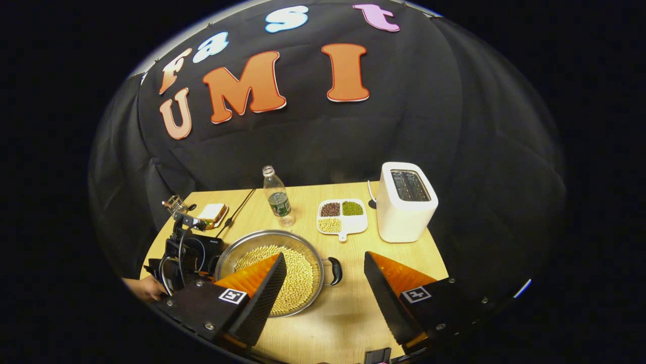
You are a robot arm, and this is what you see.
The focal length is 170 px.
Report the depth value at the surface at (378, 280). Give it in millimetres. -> It's roughly 99 mm from the lens.
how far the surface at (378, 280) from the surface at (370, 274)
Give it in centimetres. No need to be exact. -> Somewhere around 2 cm.
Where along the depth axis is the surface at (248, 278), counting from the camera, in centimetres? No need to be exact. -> Maybe 9 cm.
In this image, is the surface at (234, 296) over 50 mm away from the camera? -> yes
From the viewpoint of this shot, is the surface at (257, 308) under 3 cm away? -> no
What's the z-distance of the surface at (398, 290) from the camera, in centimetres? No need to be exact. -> Estimated at 7 cm.
